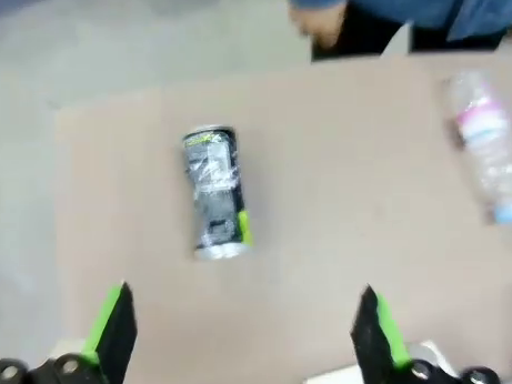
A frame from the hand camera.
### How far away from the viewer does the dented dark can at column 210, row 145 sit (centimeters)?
about 36 cm

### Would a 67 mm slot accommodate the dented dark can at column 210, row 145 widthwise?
yes

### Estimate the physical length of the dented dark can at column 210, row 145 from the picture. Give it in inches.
about 5 in

